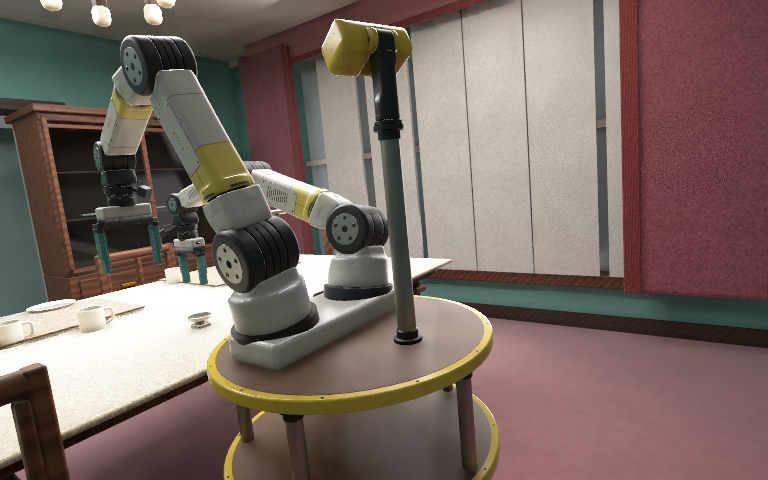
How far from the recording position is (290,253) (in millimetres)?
807

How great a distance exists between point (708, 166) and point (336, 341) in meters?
2.574

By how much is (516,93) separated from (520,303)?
5.252 feet

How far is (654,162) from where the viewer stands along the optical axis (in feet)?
8.544

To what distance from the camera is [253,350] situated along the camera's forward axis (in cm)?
77.4

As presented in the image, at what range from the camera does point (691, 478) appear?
163.1cm

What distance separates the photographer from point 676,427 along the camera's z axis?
6.374 feet

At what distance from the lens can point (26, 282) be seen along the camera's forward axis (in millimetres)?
4117

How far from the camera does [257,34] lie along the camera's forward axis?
4174 mm

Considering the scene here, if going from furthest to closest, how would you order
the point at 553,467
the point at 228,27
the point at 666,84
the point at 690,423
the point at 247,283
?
1. the point at 228,27
2. the point at 666,84
3. the point at 690,423
4. the point at 553,467
5. the point at 247,283

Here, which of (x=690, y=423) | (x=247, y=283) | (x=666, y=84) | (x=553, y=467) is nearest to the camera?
(x=247, y=283)

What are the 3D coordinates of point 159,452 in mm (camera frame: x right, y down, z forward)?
(-1094, 1036, 2123)

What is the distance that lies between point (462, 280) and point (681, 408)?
73.61 inches

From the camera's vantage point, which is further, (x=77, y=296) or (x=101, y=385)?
(x=77, y=296)

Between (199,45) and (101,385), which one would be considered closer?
(101,385)

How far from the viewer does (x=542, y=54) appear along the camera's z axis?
2.975 m

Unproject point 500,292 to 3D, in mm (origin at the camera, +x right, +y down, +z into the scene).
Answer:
(951, 428, 3554)

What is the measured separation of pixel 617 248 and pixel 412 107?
200.1cm

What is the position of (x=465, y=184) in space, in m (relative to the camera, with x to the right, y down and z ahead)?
(0.646, -0.440, 3.451)

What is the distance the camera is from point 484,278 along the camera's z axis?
3506mm

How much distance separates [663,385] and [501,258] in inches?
53.84

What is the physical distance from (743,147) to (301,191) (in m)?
2.528

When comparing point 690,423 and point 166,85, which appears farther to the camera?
point 690,423
